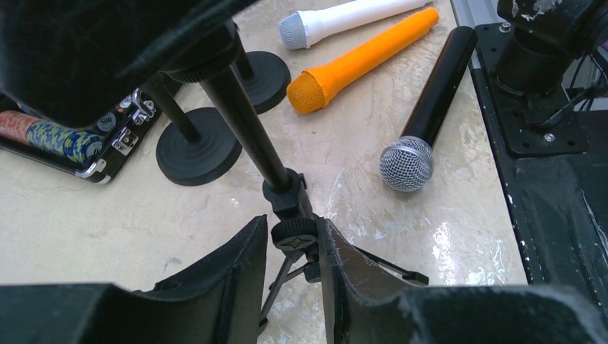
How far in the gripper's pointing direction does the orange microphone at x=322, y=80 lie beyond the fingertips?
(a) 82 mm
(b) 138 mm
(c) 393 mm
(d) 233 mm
(d)
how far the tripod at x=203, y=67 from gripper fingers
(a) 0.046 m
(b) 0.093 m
(b)
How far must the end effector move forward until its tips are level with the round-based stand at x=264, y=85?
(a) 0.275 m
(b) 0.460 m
(a)
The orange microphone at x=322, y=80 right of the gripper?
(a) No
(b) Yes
(b)
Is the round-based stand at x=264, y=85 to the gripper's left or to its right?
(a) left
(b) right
(a)
